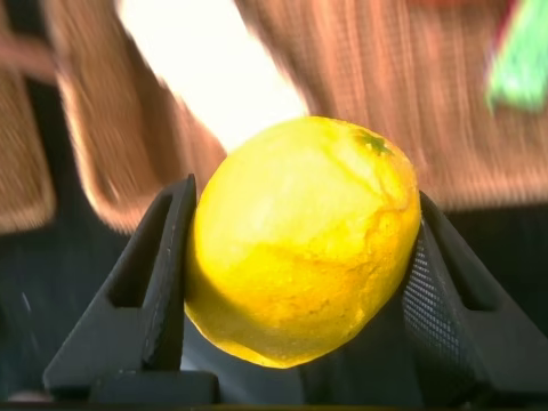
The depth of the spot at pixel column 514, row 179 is 17.1 cm.
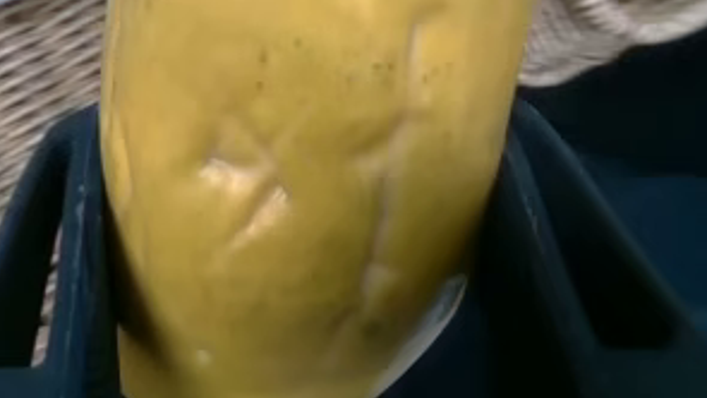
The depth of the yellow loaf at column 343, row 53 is 7.8 cm.
